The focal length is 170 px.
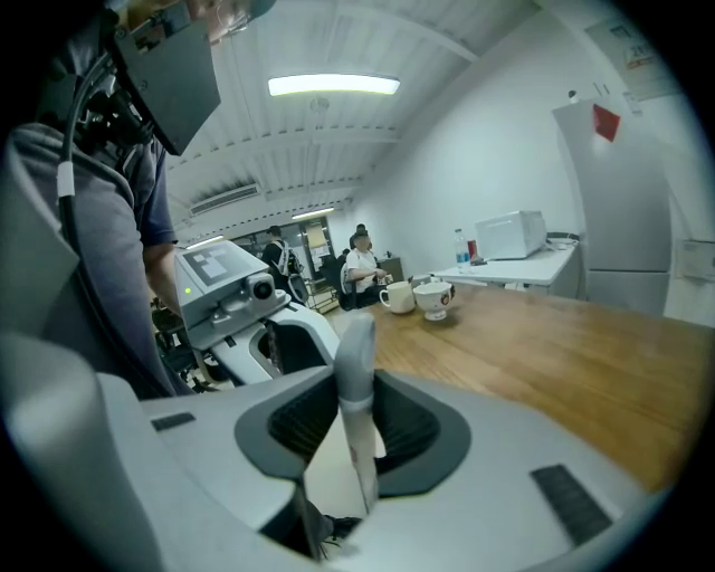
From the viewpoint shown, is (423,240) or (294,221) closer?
(423,240)

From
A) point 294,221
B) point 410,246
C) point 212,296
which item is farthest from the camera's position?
point 294,221

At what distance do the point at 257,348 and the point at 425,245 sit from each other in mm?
2864

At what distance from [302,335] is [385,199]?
145.50 inches

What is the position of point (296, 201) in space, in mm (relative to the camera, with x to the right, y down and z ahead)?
(-1670, -2327, 4319)

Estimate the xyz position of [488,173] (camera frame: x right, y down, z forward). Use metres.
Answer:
(1.360, -1.139, 1.282)

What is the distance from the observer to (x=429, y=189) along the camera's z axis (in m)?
2.14

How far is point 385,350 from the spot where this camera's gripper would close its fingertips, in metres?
0.30

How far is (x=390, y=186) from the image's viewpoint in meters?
2.99

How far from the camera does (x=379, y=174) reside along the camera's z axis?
322.8 cm

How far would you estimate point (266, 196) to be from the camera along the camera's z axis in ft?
11.09

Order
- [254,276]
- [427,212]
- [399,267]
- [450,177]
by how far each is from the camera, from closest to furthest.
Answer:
[254,276] < [450,177] < [427,212] < [399,267]

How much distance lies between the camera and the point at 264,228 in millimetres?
4590

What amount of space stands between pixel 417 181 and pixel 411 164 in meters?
0.30

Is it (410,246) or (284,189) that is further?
(284,189)

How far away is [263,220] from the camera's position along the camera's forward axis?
4535mm

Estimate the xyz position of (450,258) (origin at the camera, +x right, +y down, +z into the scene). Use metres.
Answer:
(1.333, -0.366, 2.188)

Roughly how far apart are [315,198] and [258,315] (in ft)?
16.84

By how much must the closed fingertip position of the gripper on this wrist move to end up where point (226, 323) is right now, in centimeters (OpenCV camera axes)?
(-10.2, -2.0, 1.3)

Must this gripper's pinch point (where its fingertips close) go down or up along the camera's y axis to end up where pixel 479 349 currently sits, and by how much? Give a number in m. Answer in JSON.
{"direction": "down", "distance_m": 0.076}

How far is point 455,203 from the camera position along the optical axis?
6.026 ft

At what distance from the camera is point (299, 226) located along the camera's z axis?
4.65 meters

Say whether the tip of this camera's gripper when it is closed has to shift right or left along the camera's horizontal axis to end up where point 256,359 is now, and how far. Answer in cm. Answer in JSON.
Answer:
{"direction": "left", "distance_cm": 7.0}

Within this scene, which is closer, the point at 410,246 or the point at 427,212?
the point at 427,212

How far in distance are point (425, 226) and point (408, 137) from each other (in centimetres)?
146.0

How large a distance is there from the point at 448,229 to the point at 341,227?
352.6cm

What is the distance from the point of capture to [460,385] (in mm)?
217
